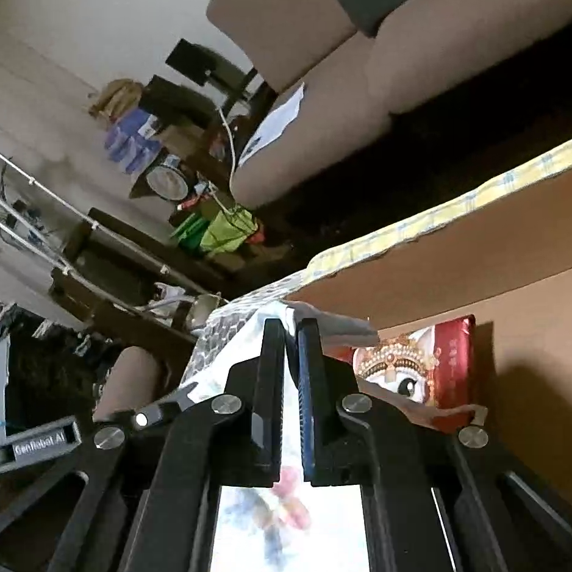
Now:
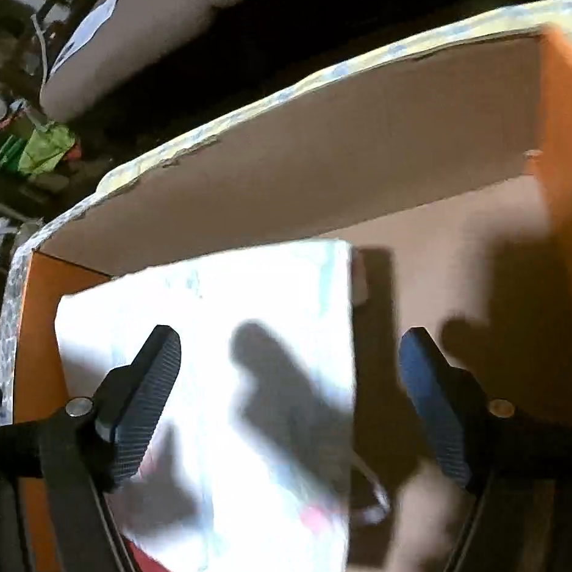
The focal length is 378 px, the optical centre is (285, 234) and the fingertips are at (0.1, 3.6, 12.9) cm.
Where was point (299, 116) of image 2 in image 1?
[484, 217]
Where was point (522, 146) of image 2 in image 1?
out of view
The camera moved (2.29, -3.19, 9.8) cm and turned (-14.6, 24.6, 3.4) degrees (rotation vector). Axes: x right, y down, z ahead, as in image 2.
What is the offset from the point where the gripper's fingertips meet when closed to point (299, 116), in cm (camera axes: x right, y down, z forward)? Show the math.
In image 1: (484, 217)
Lens distortion: too large to triangulate
Depth by eye ≈ 12.4 cm
Right of the camera = (x − centre x) × depth / focal length = (299 − 285) × 12.4 / 378 = 0.5 cm
Down from the camera = (y − centre y) × depth / focal length = (116 − 234) × 12.4 / 378 = -3.9 cm
From the fingertips = (right, down, depth) − fingertips = (0.5, -3.9, 12.4) − (0.1, 3.6, 12.9) = (0.4, -7.5, -0.5) cm
Is that point where the fingertips would close? no
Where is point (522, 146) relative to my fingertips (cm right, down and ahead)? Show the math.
In image 1: out of view, so can't triangulate
Depth by eye ≈ 13.2 cm
Right of the camera ≈ 9.9 cm
Down from the camera ≈ -3.7 cm
From the fingertips = (right, down, depth) − fingertips = (9.9, -3.7, 13.2) − (0.1, 3.6, 12.9) = (9.8, -7.3, 0.3) cm
Is that point where the fingertips would close? no
